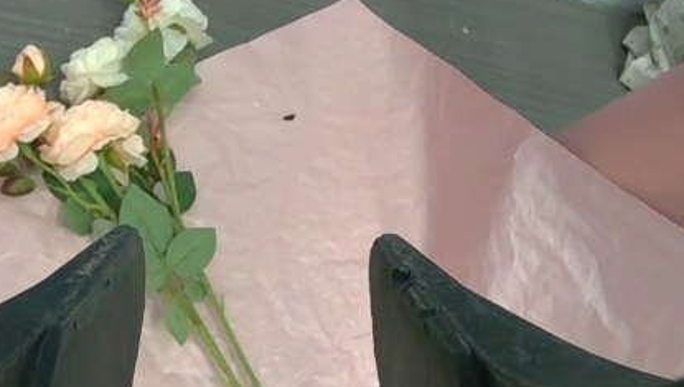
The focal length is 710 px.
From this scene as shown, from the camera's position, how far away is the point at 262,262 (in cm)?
56.6

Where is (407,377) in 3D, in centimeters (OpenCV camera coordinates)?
(1.0, 2.8, 11.0)

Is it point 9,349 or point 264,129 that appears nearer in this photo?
point 9,349

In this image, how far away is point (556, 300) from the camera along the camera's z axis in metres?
0.53

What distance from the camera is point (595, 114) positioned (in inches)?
21.04

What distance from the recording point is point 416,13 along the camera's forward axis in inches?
30.83

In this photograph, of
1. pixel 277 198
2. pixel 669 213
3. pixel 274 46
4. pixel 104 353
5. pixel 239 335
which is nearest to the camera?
pixel 104 353

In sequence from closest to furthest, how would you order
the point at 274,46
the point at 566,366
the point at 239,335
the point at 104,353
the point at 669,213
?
the point at 566,366 < the point at 104,353 < the point at 669,213 < the point at 239,335 < the point at 274,46

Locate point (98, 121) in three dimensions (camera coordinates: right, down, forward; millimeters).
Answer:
(-172, -51, 485)

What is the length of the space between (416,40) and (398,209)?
0.702ft

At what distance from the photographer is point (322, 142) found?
64.4 centimetres

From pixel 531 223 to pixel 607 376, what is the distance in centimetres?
47.5

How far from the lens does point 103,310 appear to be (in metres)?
0.11

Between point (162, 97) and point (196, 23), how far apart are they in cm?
7.6

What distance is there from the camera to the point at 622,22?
96.6 cm

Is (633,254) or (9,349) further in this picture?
(633,254)

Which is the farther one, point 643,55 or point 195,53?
point 643,55

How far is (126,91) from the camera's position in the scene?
1.705 ft

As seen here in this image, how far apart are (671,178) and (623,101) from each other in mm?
66

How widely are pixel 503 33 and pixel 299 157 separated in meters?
0.34

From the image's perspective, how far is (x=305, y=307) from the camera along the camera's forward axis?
1.859 ft

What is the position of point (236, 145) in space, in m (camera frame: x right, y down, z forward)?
(-0.091, -0.041, 0.600)

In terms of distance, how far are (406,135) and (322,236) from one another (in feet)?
0.49
